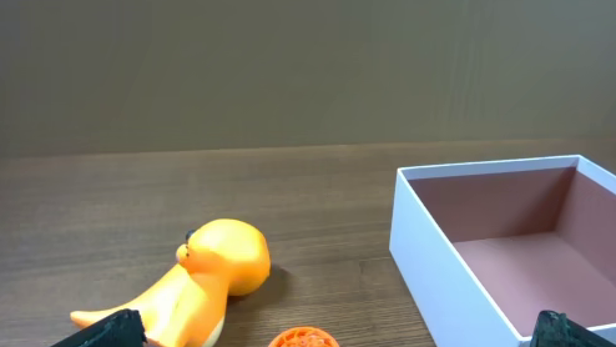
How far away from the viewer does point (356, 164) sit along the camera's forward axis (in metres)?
0.575

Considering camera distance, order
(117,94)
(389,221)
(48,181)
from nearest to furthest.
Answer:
(389,221) < (48,181) < (117,94)

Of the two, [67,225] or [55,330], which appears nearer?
[55,330]

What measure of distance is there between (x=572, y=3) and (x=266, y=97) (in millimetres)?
468

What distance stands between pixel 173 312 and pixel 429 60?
0.496 meters

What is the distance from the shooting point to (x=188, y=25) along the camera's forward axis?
551mm

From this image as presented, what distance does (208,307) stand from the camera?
0.275 m

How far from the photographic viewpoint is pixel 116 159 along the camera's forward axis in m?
0.603

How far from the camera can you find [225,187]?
52.1cm

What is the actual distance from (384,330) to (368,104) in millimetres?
382

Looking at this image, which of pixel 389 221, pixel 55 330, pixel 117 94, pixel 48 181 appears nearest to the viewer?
pixel 55 330

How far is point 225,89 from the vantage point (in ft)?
1.945

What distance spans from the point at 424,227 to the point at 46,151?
0.571m

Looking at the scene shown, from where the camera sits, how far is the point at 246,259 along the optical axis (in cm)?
32.4

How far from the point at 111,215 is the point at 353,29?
387mm

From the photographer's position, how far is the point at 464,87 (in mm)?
614

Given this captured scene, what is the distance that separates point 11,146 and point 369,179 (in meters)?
0.513

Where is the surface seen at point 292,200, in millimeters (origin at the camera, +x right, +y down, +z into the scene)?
(-18, 32, 489)

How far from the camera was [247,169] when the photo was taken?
56.8 cm

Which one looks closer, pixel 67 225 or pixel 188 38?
pixel 67 225

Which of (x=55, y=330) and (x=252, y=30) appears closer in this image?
(x=55, y=330)

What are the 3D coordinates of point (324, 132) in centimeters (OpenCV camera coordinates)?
(2.7, -6.2, 63.3)

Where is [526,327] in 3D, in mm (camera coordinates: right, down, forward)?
(176, 124, 306)
